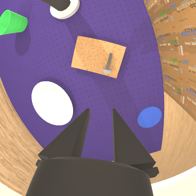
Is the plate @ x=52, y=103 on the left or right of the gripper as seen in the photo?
Left
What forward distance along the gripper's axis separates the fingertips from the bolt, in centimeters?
13.6 centimeters
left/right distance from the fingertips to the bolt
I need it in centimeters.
0.7 centimeters to the right
